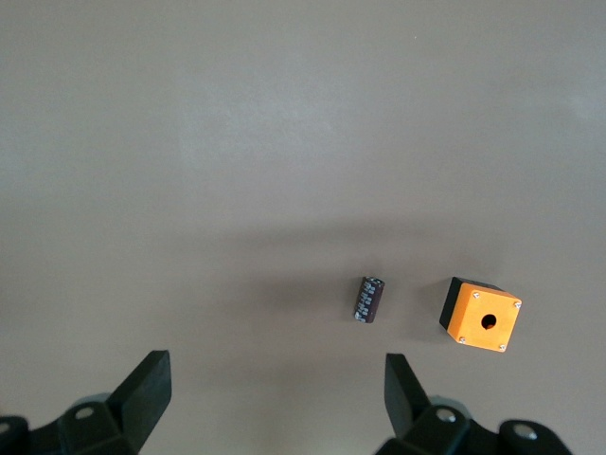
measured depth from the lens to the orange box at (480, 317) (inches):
19
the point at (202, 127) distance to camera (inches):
20
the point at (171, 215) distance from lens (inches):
20
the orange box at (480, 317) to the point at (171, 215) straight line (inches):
17
